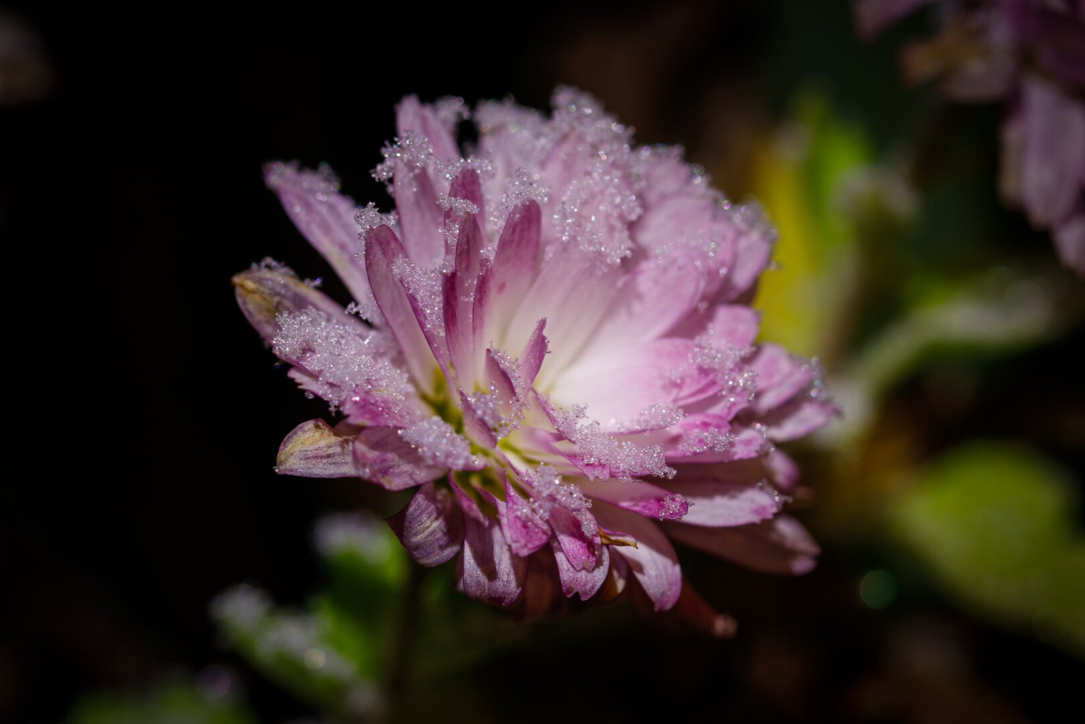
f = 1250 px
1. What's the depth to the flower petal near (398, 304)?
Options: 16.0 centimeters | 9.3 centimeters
9.3 centimeters
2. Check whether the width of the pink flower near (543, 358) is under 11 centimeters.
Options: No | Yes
Yes
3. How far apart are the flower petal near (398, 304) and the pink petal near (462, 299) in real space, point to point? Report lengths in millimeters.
5 millimeters
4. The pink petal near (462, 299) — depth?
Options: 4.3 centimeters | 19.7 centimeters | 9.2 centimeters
9.2 centimeters
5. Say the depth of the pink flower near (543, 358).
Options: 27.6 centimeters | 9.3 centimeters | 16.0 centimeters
9.3 centimeters
